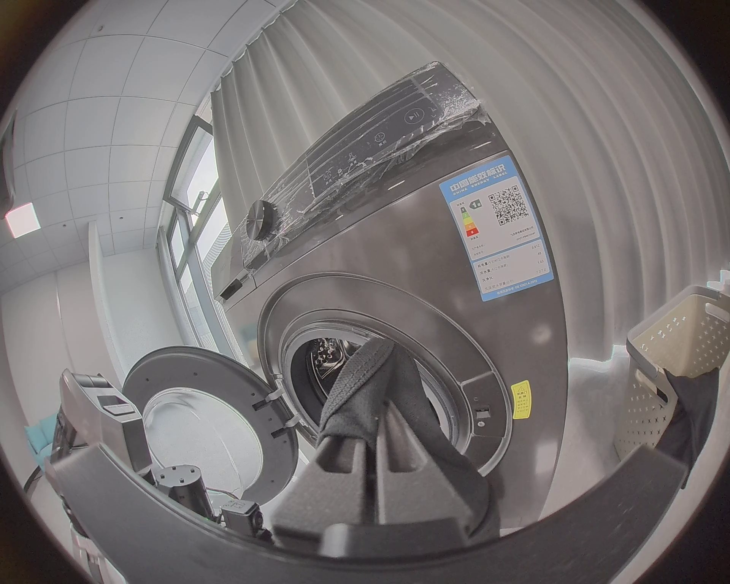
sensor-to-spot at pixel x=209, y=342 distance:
242.2 centimeters
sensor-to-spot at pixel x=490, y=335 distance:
15.9 centimeters
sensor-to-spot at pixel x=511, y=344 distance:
15.1 centimeters
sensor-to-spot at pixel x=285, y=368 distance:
34.9 centimeters
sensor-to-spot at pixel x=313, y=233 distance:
22.2 centimeters
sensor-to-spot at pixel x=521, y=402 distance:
15.6 centimeters
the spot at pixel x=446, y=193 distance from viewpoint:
14.7 centimeters
